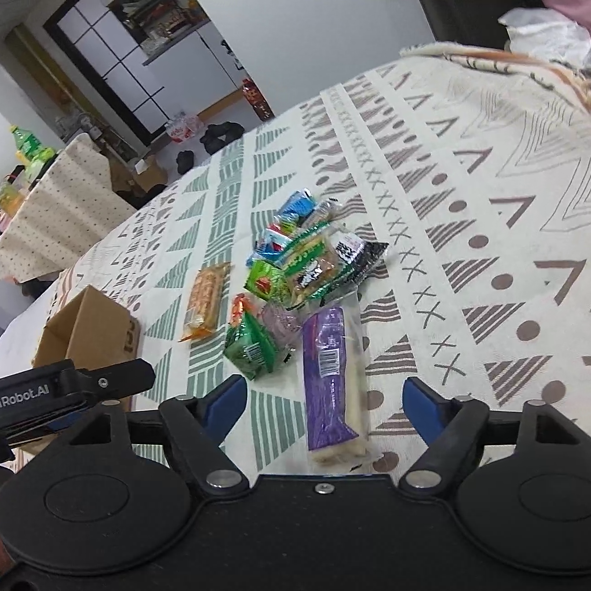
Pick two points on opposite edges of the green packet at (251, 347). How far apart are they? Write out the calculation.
Actual size: about 3.8 cm
Edges: (234, 364), (268, 332)
Size in the image = sqrt((268 - 234)^2 + (364 - 332)^2) = 47 px
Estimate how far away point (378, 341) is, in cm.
25.2
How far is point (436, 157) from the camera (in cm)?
32.7
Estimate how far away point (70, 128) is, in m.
2.093
